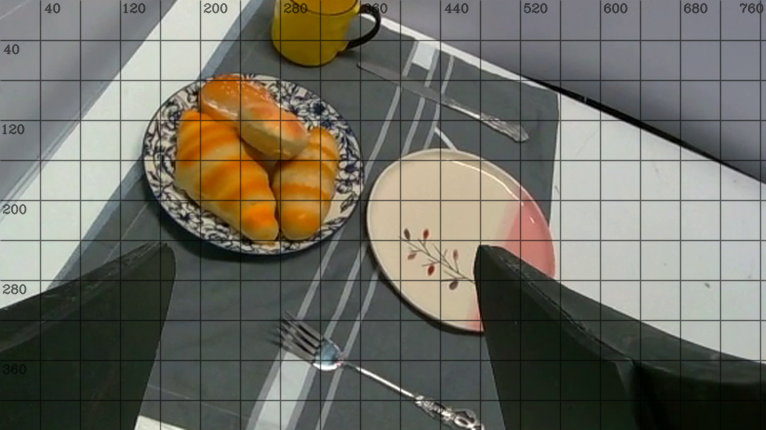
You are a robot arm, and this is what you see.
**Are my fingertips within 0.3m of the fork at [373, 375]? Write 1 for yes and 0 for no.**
0

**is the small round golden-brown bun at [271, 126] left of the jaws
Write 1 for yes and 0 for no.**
1

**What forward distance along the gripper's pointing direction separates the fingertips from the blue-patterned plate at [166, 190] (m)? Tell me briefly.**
Close to 0.238m.

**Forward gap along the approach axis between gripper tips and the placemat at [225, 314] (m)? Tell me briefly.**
That'd be 0.136m.

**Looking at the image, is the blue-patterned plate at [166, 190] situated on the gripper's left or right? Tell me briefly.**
Pretty sure it's left.

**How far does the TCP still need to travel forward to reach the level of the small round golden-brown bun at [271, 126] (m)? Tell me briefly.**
Roughly 0.272m ahead of the tips.

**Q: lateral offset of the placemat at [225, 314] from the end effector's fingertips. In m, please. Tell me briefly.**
Just about 0.094m to the left.

